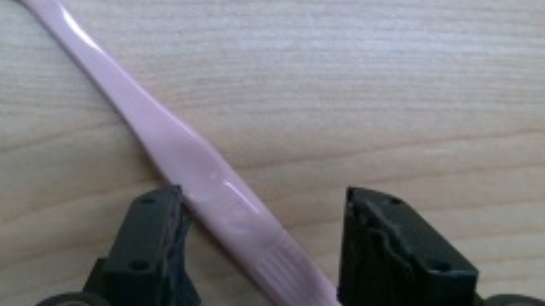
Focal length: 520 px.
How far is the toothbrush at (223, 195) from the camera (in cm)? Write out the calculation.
True span ≈ 1.2 cm
Edge pixels: (199, 217), (241, 179)
Apparent span = sqrt((241 - 199)^2 + (217 - 179)^2) = 57 px
Depth = focal length * true span / apparent span = 520 * 1.2 / 57 = 10.9 cm
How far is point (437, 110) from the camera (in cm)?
12.0
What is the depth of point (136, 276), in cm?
7.1
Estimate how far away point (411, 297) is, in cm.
7.4
